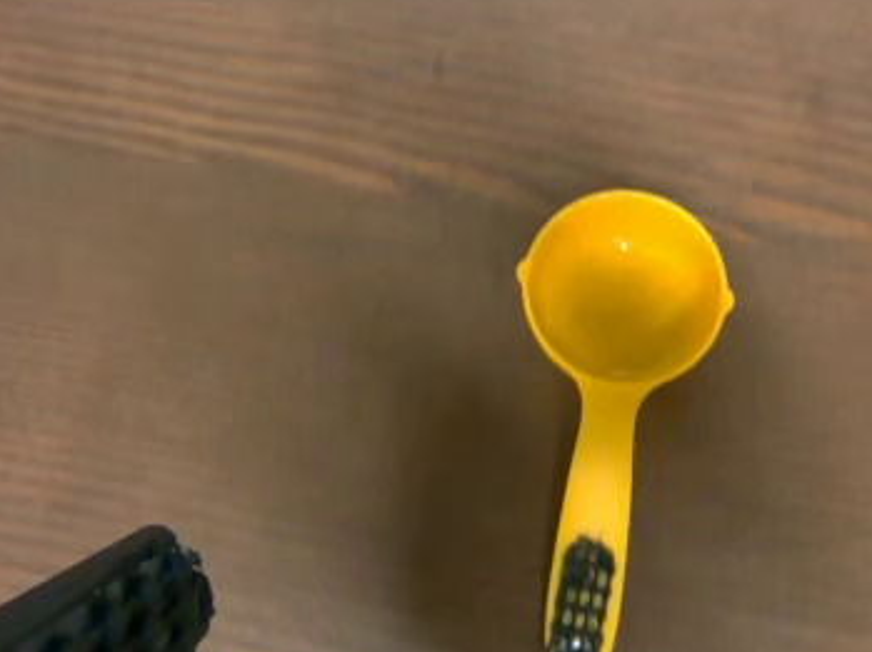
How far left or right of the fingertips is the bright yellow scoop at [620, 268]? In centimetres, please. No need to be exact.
2 cm right.
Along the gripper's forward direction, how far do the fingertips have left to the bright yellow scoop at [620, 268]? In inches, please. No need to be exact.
7 in.
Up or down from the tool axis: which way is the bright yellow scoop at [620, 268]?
Down.
